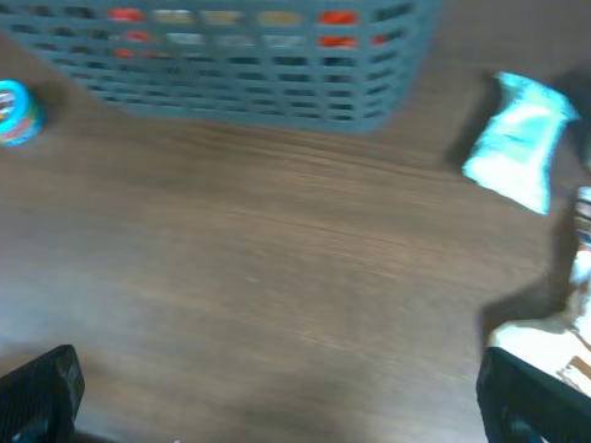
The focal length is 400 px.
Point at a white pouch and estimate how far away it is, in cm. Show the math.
Position in the image: (507, 166)
Endpoints: (504, 195), (544, 86)
Size in the image = sqrt((544 - 504)**2 + (195 - 86)**2) = 116 px
Real size ~ 10.6 cm
Distance = focal length * real size / size in the image = 400 * 10.6 / 116 = 36.6 cm
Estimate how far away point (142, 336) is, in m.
0.403
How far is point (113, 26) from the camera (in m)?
0.284
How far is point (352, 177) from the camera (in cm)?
41.0
